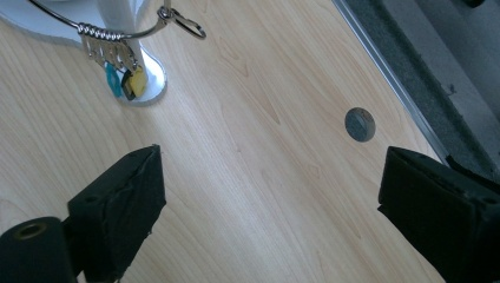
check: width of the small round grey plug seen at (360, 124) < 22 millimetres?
No.
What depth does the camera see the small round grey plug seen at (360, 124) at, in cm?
35.7 centimetres.
